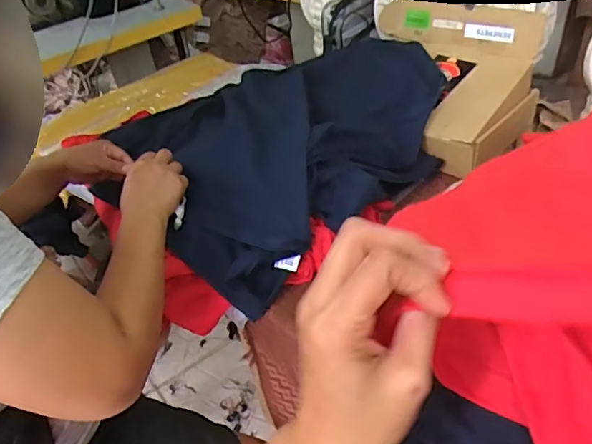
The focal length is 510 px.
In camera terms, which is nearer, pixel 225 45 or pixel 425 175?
pixel 425 175

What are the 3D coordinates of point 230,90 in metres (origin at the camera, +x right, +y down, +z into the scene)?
(-0.121, -0.242, 0.944)

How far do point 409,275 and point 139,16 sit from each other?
131.0 centimetres

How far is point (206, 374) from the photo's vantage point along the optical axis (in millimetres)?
1344

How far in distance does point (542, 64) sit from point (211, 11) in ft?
3.546

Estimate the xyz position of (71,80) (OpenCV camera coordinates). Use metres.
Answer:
(-0.856, -0.538, 1.942)

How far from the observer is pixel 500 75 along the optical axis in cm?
82.7

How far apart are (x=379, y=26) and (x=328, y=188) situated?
0.477 metres

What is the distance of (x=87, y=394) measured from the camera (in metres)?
0.469

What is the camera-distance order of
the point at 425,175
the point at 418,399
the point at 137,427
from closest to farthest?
the point at 418,399 < the point at 137,427 < the point at 425,175

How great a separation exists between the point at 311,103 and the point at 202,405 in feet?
2.663

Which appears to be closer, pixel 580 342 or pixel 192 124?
pixel 580 342

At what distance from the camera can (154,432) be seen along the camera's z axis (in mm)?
634

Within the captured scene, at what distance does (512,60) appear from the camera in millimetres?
832

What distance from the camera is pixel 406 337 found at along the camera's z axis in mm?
263

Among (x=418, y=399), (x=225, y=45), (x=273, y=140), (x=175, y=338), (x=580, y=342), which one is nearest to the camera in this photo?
(x=418, y=399)

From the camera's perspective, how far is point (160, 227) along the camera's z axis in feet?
2.081

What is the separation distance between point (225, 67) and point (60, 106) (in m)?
1.001

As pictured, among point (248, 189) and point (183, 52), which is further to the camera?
point (183, 52)

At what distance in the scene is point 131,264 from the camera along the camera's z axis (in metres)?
0.570

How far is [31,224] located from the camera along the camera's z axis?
1079 mm

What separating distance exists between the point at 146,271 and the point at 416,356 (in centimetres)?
39.6

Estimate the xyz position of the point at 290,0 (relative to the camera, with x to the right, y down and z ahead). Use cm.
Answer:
(-1.6, -62.5, 144.8)
